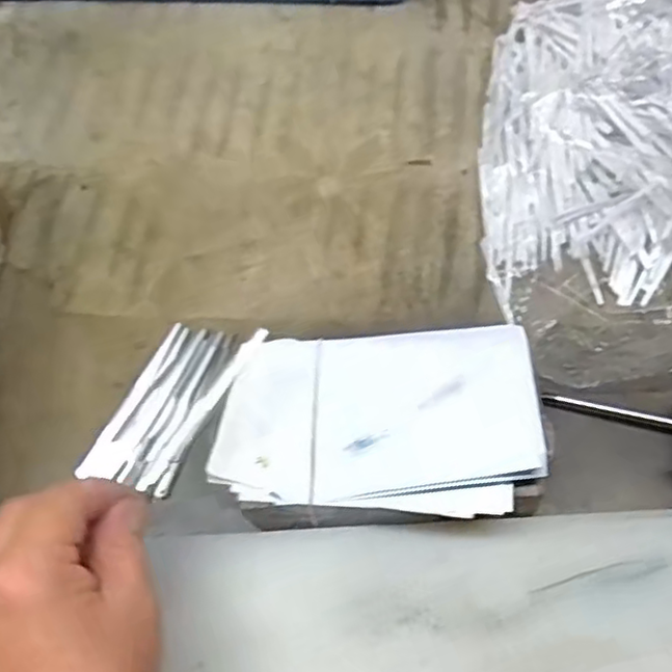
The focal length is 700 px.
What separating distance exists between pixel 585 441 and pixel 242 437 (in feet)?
0.60

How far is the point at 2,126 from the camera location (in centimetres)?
52.3

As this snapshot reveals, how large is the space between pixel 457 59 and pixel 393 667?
0.41m

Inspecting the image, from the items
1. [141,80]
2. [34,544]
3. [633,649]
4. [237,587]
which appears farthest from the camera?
[141,80]

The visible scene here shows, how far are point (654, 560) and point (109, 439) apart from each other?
29.4 centimetres

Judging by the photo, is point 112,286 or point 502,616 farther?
point 112,286

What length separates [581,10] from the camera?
0.47 m

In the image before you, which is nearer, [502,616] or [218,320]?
[502,616]

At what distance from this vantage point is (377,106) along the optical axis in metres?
0.51

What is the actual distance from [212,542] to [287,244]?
0.19 meters

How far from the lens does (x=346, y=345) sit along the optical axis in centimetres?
36.6

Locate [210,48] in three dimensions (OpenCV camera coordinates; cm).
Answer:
(-8.3, -19.5, 54.8)

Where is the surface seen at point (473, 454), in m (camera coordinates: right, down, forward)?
(0.067, 0.058, 0.326)

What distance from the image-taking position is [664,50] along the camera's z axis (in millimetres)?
445

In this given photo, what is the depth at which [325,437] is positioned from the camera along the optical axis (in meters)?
0.34

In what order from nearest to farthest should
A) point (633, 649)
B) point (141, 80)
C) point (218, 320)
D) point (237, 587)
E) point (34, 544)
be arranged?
point (34, 544)
point (633, 649)
point (237, 587)
point (218, 320)
point (141, 80)

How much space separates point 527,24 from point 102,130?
29.0 centimetres

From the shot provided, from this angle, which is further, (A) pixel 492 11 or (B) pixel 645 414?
(A) pixel 492 11

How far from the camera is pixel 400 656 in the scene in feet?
1.03

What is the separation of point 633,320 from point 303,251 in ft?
0.67

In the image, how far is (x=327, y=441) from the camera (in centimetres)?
34.2

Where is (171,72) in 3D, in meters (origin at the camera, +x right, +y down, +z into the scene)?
(-0.108, -0.175, 0.539)

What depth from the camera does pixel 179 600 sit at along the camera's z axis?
346 mm
